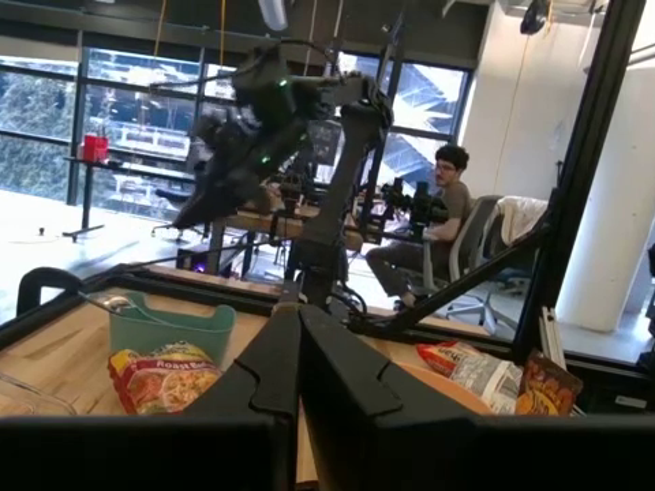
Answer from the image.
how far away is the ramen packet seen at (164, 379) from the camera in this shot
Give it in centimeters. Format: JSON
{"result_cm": 41.9}
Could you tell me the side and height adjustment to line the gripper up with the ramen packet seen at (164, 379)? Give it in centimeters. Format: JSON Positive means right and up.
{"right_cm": -10.4, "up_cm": -20.3}
